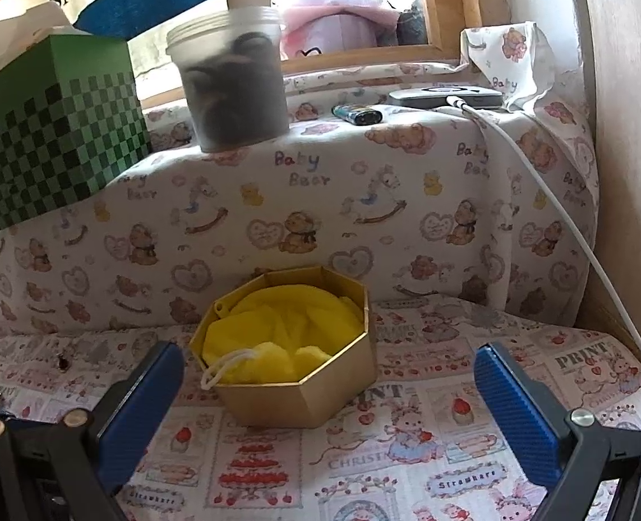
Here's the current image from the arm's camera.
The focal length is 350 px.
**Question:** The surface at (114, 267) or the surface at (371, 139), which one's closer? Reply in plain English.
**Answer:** Looks like the surface at (371, 139).

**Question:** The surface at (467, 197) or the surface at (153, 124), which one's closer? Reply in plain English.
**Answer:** Looks like the surface at (467, 197).

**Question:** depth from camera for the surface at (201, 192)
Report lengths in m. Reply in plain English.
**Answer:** That's 0.239 m.

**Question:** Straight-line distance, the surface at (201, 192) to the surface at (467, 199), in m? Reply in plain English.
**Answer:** approx 0.203 m

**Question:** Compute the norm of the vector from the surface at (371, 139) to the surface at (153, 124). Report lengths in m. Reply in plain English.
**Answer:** My estimate is 0.234 m.

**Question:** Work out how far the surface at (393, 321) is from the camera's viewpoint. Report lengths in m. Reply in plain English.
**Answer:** The depth is 0.264 m.

